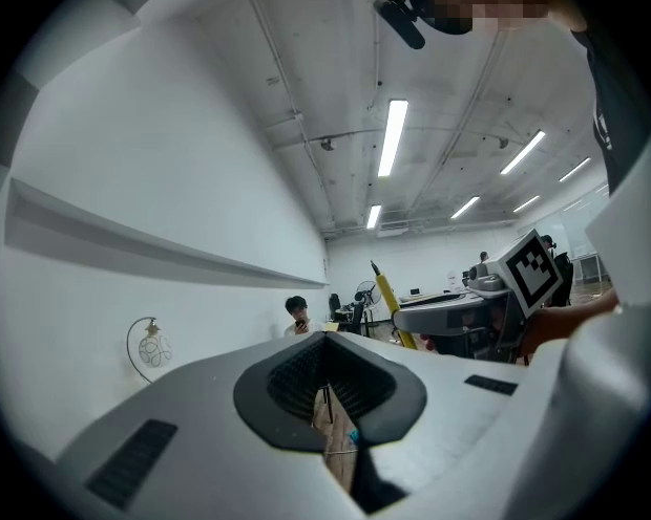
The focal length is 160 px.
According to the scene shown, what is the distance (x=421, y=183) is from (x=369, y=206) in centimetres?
144.5

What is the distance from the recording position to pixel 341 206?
154.18 inches

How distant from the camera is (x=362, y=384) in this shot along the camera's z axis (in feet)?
0.23

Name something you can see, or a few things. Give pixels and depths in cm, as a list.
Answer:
- knife (387,300): 18.7 cm

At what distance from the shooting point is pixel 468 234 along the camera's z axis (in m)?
4.68

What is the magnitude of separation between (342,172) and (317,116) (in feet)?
4.29

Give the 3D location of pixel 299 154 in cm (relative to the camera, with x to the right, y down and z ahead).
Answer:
(-38.6, -159.0, 209.6)

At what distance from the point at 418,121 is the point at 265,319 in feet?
10.58

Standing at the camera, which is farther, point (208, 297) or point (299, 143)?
point (299, 143)

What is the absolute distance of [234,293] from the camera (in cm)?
115.1

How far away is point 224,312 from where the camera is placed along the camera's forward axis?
1.00m

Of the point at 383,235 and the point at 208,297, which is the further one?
the point at 383,235

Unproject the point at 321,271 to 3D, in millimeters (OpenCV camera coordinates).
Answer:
(-98, 294, 4185)

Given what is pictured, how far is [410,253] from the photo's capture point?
4956 mm

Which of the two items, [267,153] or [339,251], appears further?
[339,251]

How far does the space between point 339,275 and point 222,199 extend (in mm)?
4589

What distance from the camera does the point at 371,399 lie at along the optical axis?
2.48 inches

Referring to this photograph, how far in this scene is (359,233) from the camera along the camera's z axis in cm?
532.2
